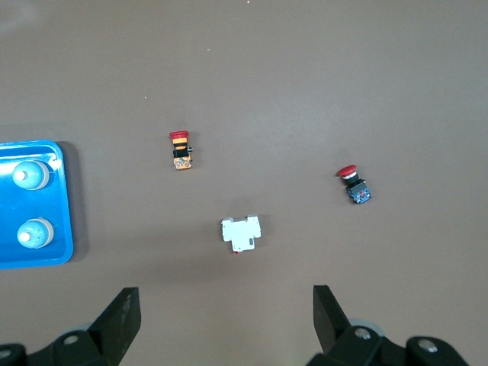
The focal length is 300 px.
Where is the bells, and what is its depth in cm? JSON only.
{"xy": [30, 175], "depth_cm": 59.8}
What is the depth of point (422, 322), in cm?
63.9
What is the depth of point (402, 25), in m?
0.597
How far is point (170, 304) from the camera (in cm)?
65.0
